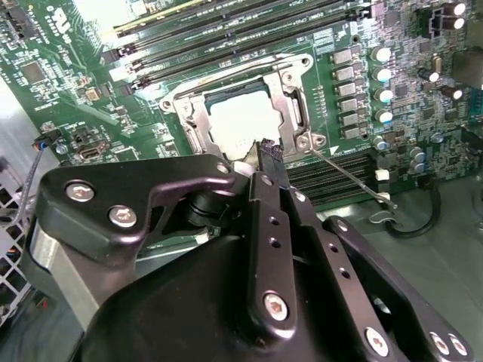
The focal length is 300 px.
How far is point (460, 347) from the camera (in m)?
0.080
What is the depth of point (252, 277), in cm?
6.8
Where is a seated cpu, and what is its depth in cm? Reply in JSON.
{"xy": [241, 117], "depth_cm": 19.6}
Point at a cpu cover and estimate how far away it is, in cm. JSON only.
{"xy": [291, 105], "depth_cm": 19.3}
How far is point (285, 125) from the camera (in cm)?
19.9
